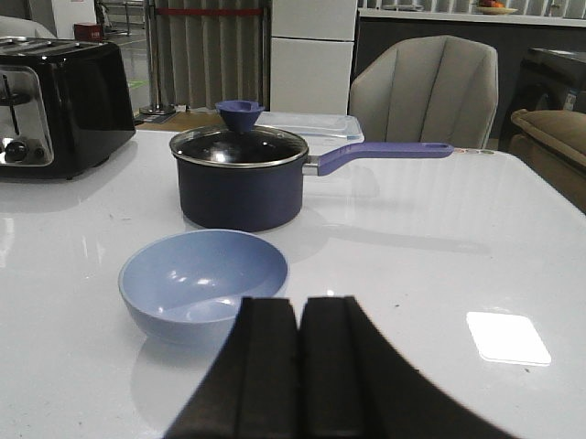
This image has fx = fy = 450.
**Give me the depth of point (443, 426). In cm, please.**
approximately 7.0 cm

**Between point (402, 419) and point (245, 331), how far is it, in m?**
approximately 0.039 m

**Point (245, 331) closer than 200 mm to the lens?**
yes

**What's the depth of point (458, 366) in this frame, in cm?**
approximately 36.1 cm

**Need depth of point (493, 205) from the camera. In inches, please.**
approximately 25.9 in

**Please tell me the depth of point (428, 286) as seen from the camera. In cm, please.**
approximately 46.0 cm

